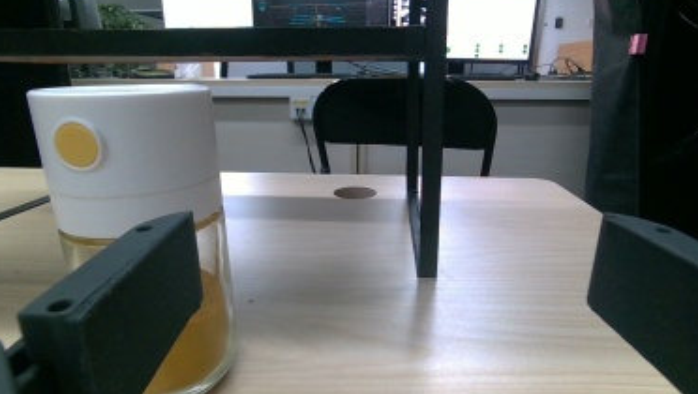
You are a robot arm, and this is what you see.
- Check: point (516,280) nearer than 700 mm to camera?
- yes
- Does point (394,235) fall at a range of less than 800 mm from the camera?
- yes
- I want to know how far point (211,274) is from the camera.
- 189 mm
